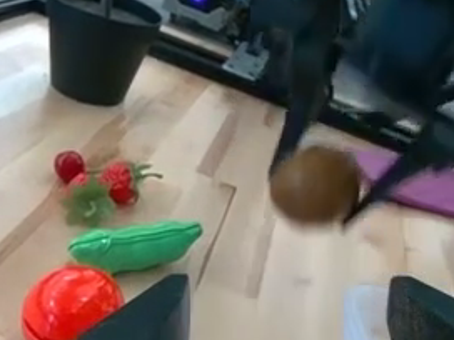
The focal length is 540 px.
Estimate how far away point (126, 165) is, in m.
0.433
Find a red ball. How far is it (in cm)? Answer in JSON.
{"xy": [75, 295], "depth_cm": 28.4}
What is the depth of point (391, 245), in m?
0.537
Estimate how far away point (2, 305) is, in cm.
31.1
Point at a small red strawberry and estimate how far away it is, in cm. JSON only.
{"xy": [67, 159], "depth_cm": 43.0}
